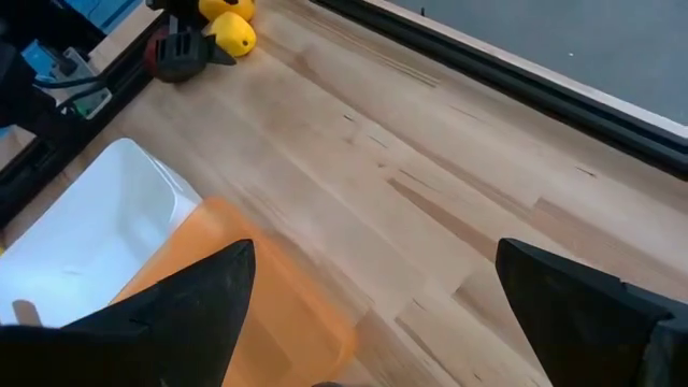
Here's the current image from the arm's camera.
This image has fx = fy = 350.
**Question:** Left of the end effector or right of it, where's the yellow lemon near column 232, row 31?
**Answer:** Left.

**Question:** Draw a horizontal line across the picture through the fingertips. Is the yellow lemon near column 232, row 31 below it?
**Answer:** No.

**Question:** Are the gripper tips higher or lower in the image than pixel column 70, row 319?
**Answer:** Higher.

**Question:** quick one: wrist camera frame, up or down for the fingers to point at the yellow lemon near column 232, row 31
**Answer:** Up.

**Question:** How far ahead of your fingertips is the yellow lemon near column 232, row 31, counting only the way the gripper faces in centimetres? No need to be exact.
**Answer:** 40 centimeters.

